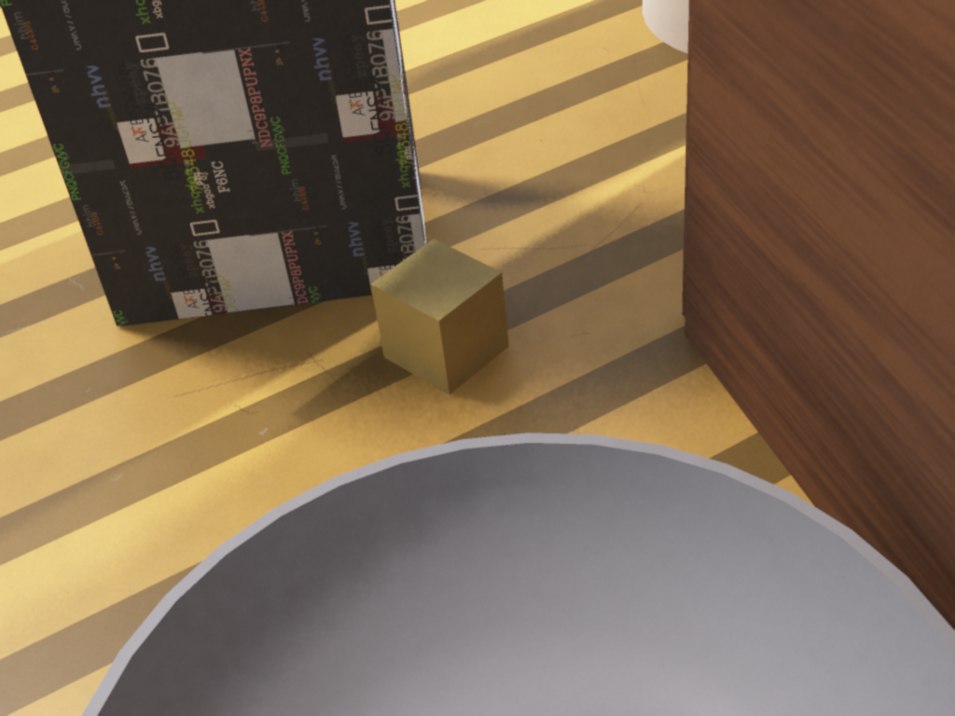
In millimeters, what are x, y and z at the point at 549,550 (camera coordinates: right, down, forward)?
(16, 43, 290)

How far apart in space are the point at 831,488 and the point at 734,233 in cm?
6.5

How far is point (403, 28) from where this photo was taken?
51.7 centimetres

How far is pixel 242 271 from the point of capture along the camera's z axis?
1.255 feet

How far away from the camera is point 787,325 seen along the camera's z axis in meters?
0.302

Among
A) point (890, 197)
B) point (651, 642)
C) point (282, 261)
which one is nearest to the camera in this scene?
point (890, 197)

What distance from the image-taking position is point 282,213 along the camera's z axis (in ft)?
1.214

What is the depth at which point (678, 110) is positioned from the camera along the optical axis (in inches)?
17.90

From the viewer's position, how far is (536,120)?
45.8cm

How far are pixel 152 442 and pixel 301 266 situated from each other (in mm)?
68

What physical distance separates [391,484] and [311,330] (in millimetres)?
109

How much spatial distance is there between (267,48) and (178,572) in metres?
0.135

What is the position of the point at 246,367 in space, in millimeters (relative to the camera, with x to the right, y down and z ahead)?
(-66, 3, 374)

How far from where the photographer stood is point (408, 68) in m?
0.493

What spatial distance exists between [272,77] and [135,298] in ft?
0.282

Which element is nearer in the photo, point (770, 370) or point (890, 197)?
point (890, 197)

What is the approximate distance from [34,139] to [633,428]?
0.265 meters

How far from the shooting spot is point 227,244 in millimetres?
375

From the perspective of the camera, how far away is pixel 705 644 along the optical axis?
27.7 cm

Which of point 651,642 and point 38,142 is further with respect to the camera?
point 38,142

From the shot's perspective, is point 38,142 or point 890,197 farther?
point 38,142

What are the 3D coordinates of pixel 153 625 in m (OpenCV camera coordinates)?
(-0.064, 0.053, 0.258)

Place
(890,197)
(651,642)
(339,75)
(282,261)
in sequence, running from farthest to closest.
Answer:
(282,261), (339,75), (651,642), (890,197)
